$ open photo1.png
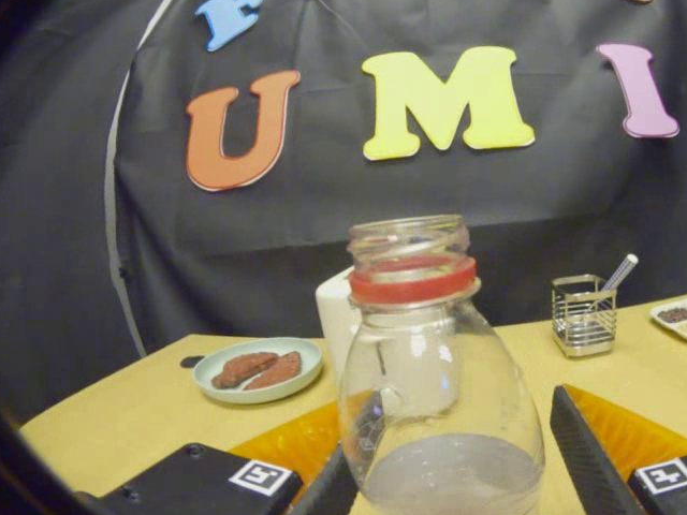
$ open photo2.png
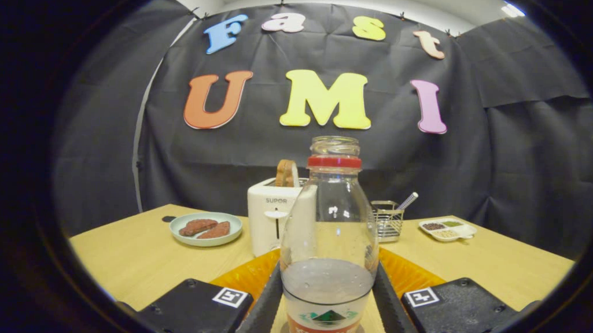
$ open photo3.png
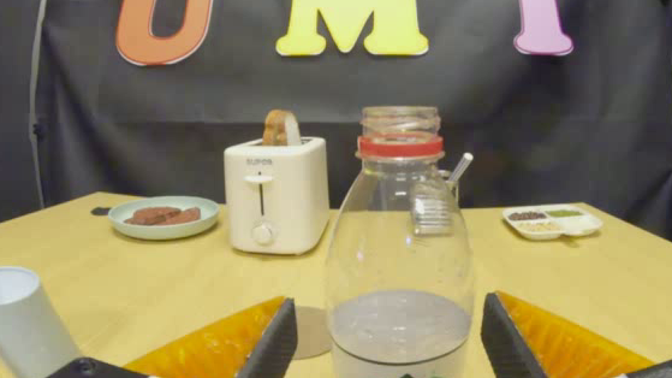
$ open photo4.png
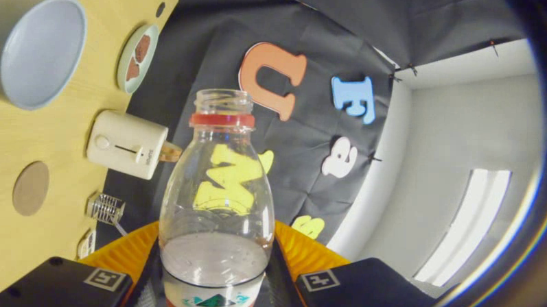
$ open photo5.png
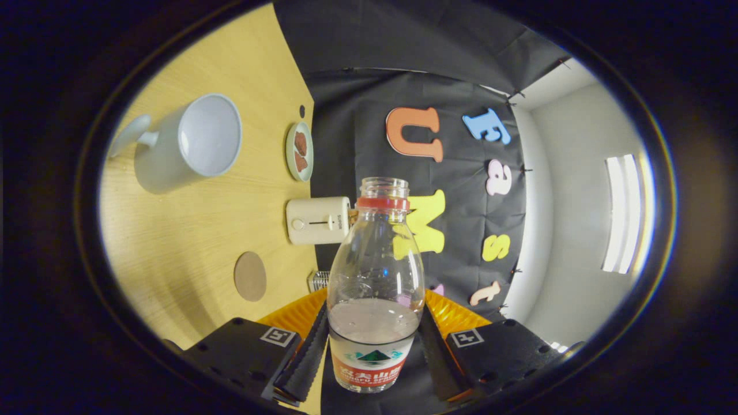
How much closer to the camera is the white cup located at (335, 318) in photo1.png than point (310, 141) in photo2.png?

14.5 in

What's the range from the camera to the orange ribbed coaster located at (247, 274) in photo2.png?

3.6 in

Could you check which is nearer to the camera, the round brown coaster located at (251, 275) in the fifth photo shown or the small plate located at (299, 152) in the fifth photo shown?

The round brown coaster

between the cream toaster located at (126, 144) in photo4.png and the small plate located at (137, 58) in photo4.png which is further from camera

The small plate

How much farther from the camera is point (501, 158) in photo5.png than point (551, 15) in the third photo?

7.9 in

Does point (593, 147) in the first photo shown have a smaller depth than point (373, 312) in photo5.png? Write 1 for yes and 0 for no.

0

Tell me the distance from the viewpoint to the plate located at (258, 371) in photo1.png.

19.2 in

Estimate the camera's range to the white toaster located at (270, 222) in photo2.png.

11.2 in

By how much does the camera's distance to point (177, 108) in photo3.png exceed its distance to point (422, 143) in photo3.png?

28.9 in

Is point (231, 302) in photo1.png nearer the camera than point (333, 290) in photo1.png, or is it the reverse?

Point (333, 290) in photo1.png

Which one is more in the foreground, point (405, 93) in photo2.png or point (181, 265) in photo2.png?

Point (181, 265) in photo2.png

